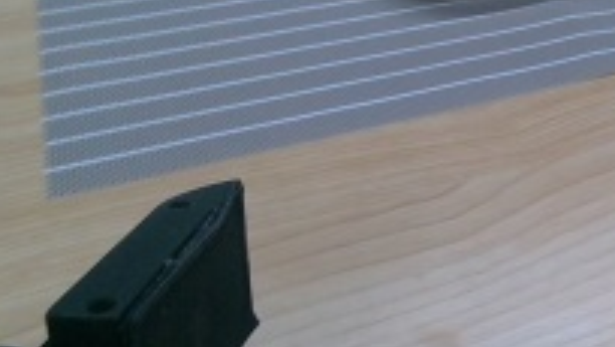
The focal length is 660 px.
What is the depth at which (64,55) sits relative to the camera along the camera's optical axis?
0.280 m

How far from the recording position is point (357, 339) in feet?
0.636

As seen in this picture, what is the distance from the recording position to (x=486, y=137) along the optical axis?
0.241m

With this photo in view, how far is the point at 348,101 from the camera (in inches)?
10.10

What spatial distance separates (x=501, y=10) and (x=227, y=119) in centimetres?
13.3

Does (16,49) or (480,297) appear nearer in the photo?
(480,297)

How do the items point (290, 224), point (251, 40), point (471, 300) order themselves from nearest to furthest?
point (471, 300), point (290, 224), point (251, 40)

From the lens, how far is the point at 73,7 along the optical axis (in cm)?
29.9

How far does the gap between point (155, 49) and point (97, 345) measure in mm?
225

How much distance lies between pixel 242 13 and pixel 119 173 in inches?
3.72

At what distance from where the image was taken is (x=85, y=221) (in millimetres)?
227

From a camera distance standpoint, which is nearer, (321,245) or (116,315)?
(116,315)

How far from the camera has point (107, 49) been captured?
281 mm

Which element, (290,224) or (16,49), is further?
(16,49)

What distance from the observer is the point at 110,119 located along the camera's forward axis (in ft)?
0.840

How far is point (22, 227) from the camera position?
22.8 centimetres

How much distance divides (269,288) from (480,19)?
0.516 feet

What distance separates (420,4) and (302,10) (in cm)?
5.3

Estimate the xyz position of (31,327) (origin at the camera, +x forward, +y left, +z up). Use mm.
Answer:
(205, 77, -44)

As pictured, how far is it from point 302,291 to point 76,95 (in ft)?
0.400

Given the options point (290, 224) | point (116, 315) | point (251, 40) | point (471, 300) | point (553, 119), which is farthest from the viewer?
point (251, 40)

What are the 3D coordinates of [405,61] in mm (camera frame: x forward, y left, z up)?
(270, -41, 46)

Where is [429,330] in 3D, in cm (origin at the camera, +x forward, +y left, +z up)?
(19.4, -3.7, -4.7)
